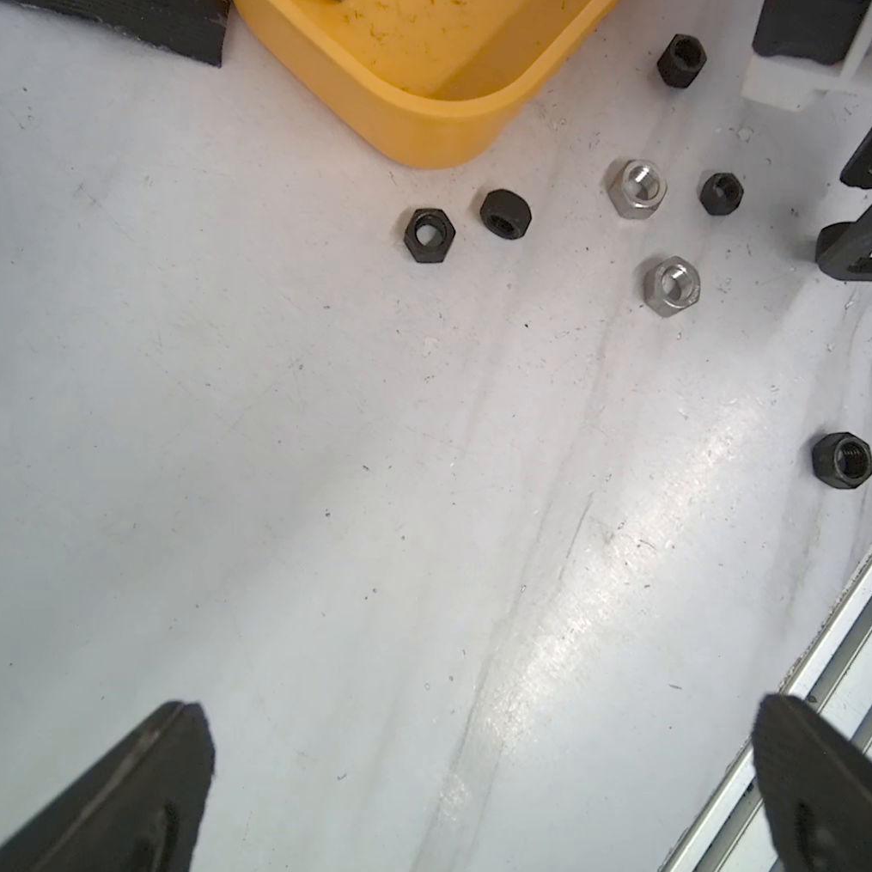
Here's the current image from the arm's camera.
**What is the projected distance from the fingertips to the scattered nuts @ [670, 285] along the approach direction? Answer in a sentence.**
In the gripper's forward direction, the gap from the tips to the scattered nuts @ [670, 285] measures 21.7 centimeters.

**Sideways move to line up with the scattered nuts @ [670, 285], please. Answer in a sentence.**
Relative to the jaws, the side-to-side position of the scattered nuts @ [670, 285] is 10.6 centimeters right.

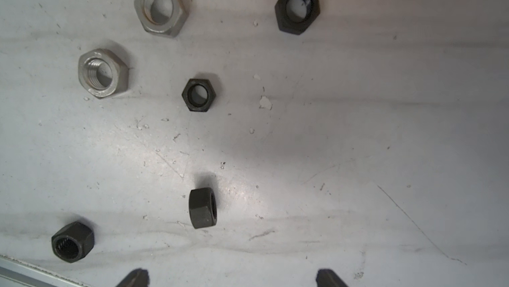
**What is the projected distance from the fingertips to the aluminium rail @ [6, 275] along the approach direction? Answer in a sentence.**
In the gripper's forward direction, the gap from the tips to the aluminium rail @ [6, 275] measures 6.0 centimeters.

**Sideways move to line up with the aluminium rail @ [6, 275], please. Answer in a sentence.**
Relative to the jaws, the side-to-side position of the aluminium rail @ [6, 275] is 18.8 centimeters left.

